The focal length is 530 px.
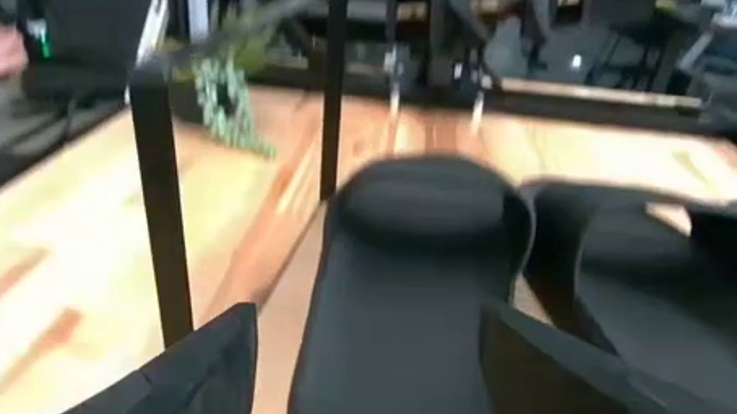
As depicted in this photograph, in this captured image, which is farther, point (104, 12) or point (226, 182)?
point (104, 12)

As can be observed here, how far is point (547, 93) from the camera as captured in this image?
2.590 ft

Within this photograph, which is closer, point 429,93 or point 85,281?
point 85,281

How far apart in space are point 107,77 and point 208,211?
0.42 meters

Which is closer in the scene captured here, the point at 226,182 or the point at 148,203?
the point at 148,203

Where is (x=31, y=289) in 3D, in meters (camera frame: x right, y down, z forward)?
(-0.216, 0.053, 0.317)

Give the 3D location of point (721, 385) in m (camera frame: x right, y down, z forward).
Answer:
(0.134, 0.068, 0.207)

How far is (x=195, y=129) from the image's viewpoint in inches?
22.95

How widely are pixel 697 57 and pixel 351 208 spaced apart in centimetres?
367.3

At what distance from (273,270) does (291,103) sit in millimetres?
377

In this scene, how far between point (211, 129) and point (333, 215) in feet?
1.11

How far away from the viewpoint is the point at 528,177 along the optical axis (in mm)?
552

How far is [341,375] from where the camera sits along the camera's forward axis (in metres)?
0.19

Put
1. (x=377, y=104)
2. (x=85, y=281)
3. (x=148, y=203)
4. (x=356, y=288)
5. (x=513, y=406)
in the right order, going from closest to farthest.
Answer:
(x=513, y=406) → (x=148, y=203) → (x=356, y=288) → (x=85, y=281) → (x=377, y=104)

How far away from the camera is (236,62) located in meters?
0.57

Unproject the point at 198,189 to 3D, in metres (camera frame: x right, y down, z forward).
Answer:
(-0.152, -0.016, 0.461)

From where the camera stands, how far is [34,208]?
40.3cm

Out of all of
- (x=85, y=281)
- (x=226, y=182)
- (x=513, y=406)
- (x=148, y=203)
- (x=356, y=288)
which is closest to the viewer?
(x=513, y=406)

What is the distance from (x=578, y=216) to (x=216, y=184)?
0.33 m

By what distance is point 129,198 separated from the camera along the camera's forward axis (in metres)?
0.43

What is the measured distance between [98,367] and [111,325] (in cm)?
3.5

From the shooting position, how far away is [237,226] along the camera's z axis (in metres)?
0.41

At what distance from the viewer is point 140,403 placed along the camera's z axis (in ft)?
0.20
